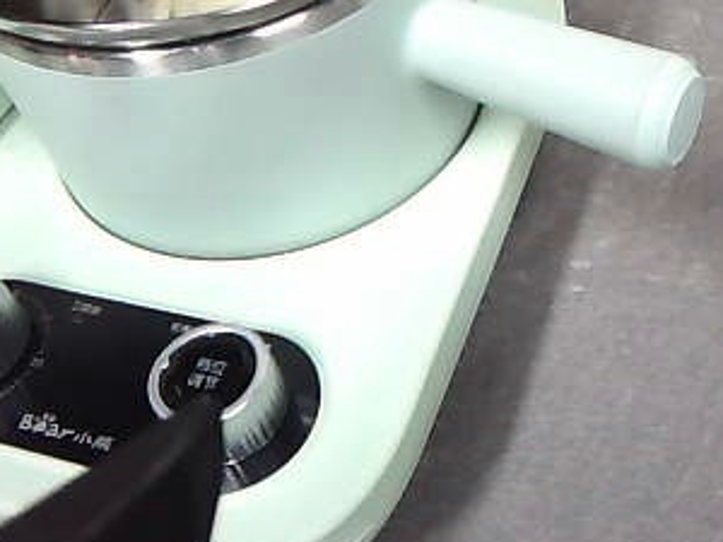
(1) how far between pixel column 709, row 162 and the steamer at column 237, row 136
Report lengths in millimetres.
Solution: I'd say 196 mm.
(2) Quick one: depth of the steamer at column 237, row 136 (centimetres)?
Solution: 30.5 cm.
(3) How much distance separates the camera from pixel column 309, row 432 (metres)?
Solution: Roughly 0.304 m from the viewpoint.
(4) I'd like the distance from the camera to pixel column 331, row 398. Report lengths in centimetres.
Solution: It's 31.1 cm away.
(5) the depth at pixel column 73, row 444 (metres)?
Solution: Around 0.318 m.
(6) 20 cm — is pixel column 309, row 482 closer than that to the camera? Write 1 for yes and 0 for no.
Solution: 0
